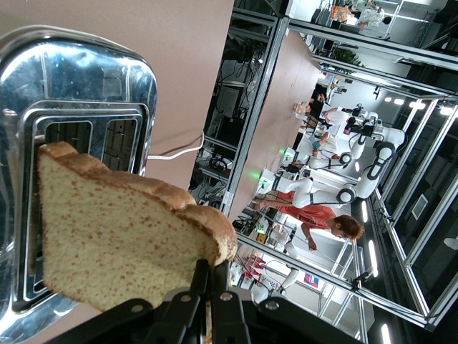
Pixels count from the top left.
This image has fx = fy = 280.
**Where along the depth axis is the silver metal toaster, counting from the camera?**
0.191 m, roughly.

